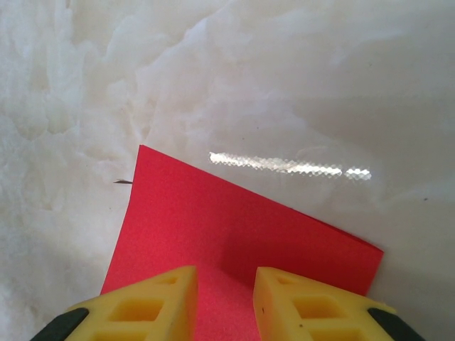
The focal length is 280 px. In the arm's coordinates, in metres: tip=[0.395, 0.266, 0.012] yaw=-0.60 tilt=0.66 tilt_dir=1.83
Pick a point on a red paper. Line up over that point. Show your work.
Red paper: pixel (188, 217)
Going straight down, the gripper lands at: (236, 273)
Error right in the picture ≈ -0.020 m
Error up in the picture ≈ 0.019 m
Picture right, in the arm's axes = (cos(yaw), sin(yaw)) = (cos(-0.60), sin(-0.60)) = (0.825, -0.565)
Picture up, in the arm's axes = (-sin(yaw), cos(yaw)) = (0.565, 0.825)
Move = error right × picture right + error up × picture up = -0.020 × (0.825, -0.565) + 0.019 × (0.565, 0.825) = (-0.006, 0.027) m
Goal = tip + move = (0.395, 0.266) + (-0.006, 0.027) = (0.389, 0.293) m
Distance to move = √((-0.006)² + 0.027²) = 0.028 m
Lined up to begin with (within 0.02 m)? 0.028 ≥ 0.02, so no
